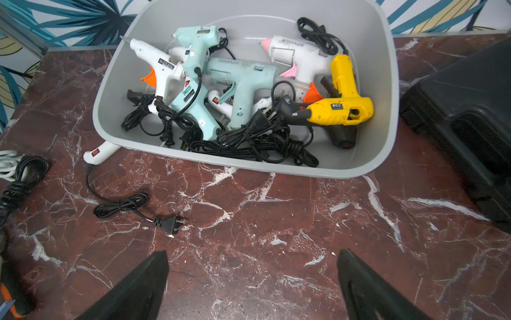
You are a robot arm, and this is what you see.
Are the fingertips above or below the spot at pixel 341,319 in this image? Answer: above
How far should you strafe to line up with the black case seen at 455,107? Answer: right by 29.1 cm
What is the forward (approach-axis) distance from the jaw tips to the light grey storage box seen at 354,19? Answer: approx. 34.1 cm
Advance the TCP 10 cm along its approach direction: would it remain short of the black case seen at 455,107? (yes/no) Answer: yes
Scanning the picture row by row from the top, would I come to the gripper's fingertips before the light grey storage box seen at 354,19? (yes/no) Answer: no
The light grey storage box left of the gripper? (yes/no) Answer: no
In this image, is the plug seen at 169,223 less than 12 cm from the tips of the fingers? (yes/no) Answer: no
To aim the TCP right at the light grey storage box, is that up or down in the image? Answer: up
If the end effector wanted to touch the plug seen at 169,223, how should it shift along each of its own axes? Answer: left by 13.8 cm, down by 13.7 cm and forward by 15.7 cm
